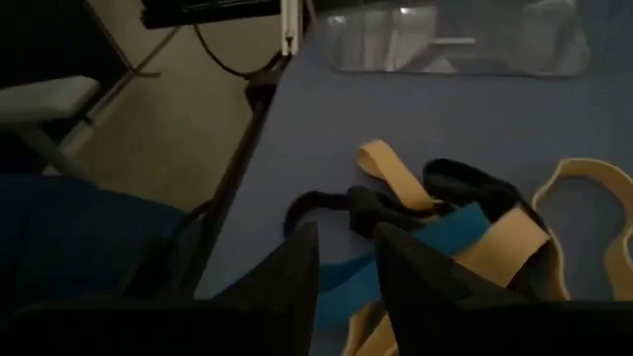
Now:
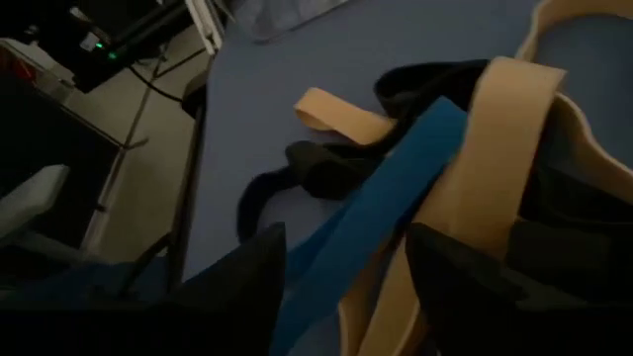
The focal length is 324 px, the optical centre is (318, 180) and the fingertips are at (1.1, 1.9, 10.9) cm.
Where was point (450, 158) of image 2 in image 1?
[468, 244]
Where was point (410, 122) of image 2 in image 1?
[448, 208]
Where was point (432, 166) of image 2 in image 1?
[454, 242]
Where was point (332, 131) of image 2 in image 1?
[382, 180]
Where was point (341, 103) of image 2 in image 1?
[400, 165]
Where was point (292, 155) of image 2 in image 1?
[351, 193]
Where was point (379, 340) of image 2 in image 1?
[370, 352]
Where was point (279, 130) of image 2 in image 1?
[334, 158]
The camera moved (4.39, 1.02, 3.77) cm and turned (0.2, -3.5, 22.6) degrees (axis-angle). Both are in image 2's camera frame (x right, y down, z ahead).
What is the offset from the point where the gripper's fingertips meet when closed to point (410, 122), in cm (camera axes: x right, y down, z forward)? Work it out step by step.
Same point in image 1: (448, 208)
Lens distortion: small
Corrected for the turn = (448, 208) rotated by (-0.2, 3.5, -22.6) degrees = (472, 152)
Parallax in x = 472 - 410 = 62 px
Pixels from centre = 472 - 318 = 154 px
Depth = (focal length * move right - pixels from centre * move ahead) / parallax = (324 * 4.39 - 154 * 3.77) / 62 = (1422.36 - 580.58) / 62 = 841.78 / 62 = 13.6 cm
Right of the camera = (x - centre x) * depth / focal length = (410 - 318) * 13.6 / 324 = 3.9 cm
Down from the camera = (y - centre y) * depth / focal length = (122 - 180) * 13.6 / 324 = -2.4 cm
From the fingertips = (right, down, depth) - fingertips = (3.9, -2.4, 13.6) - (1.1, 1.9, 10.9) = (2.8, -4.3, 2.7) cm
Would the fingertips close on that exact spot? no
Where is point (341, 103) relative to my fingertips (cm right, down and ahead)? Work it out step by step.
Same point in image 1: (400, 165)
Lens distortion: small
Corrected for the turn = (400, 165) rotated by (-0.2, 3.5, -22.6) degrees = (409, 131)
Parallax in x = 409 - 341 = 68 px
Pixels from centre = 409 - 318 = 91 px
Depth = (focal length * move right - pixels from centre * move ahead) / parallax = (324 * 4.39 - 91 * 3.77) / 68 = (1422.36 - 343.07) / 68 = 1079.29 / 68 = 15.9 cm
Right of the camera = (x - centre x) * depth / focal length = (341 - 318) * 15.9 / 324 = 1.1 cm
Down from the camera = (y - centre y) * depth / focal length = (103 - 180) * 15.9 / 324 = -3.8 cm
From the fingertips = (right, down, depth) - fingertips = (1.1, -3.8, 15.9) - (1.1, 1.9, 10.9) = (0.0, -5.7, 5.0) cm
Would the fingertips close on that exact spot? no
